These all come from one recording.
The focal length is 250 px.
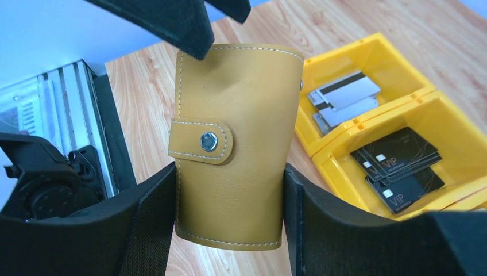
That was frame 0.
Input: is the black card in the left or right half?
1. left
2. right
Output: 2.
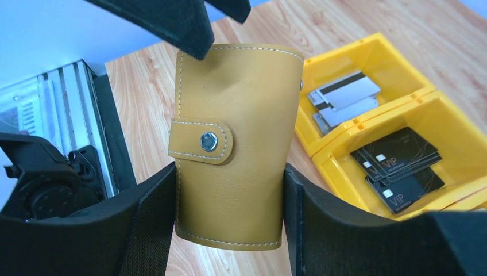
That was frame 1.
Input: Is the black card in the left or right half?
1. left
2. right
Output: 2.
